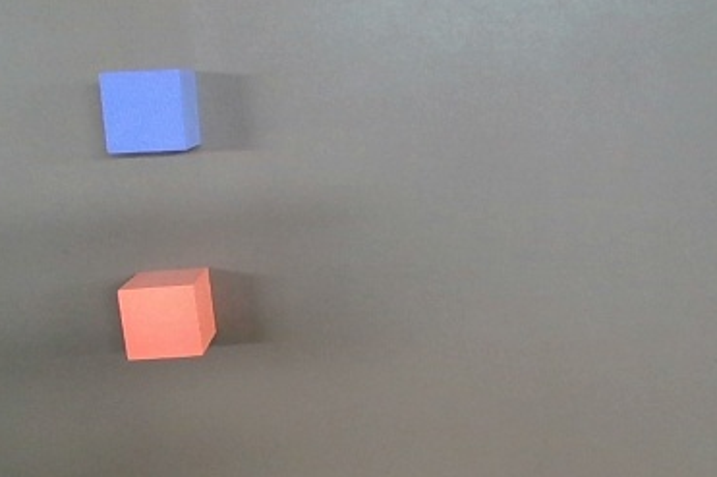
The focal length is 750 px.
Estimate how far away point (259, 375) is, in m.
0.675
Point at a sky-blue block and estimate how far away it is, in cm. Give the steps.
Location: (147, 103)
Endpoints: (148, 69), (152, 150)
Size in the image = sqrt((152 - 148)**2 + (150 - 69)**2) = 81 px
Physical size ~ 5.9 cm
Distance from the camera = focal length * physical size / size in the image = 750 * 5.9 / 81 = 54.6 cm
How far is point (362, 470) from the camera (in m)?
0.699
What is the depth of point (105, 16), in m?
0.595
